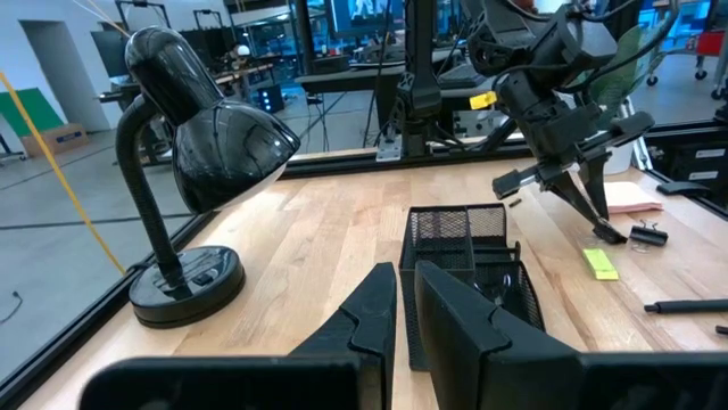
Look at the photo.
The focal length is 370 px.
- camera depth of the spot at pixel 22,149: 5.1 meters.
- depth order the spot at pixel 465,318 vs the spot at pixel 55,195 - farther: The spot at pixel 55,195.
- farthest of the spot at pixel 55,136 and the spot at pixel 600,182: The spot at pixel 55,136.
